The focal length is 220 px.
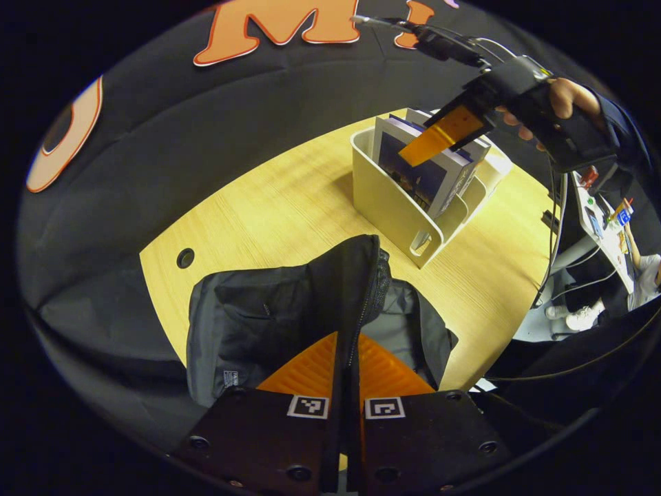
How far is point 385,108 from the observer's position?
2.152 ft

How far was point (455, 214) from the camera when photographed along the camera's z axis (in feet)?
1.216

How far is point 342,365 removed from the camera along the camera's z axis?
9.6 cm

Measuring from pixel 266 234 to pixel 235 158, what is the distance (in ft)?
0.858

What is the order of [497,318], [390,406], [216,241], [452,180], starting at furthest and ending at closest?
[216,241] → [497,318] → [452,180] → [390,406]

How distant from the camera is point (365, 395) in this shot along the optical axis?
0.237 feet

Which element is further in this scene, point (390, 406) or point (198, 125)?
point (198, 125)

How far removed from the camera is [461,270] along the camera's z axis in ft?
1.408

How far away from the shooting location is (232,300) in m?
0.369

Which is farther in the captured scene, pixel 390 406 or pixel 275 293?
pixel 275 293

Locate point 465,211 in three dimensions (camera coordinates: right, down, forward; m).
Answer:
(0.244, -0.078, 0.342)

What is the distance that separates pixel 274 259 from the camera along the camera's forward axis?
1.553 feet

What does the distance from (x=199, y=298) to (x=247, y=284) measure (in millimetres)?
106

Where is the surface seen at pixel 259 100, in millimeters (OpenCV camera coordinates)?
(-174, -390, 387)

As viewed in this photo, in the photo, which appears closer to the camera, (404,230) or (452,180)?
(452,180)

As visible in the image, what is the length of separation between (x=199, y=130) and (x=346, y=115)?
47.1cm

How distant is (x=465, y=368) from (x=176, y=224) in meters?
0.869

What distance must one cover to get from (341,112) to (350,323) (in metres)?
0.708

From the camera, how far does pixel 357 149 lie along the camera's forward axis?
0.347 m

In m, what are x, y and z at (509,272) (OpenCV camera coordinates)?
(0.446, 0.067, 0.413)

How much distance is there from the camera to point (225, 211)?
558 mm

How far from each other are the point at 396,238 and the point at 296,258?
0.220 m

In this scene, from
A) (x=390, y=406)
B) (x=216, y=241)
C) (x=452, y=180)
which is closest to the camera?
(x=390, y=406)
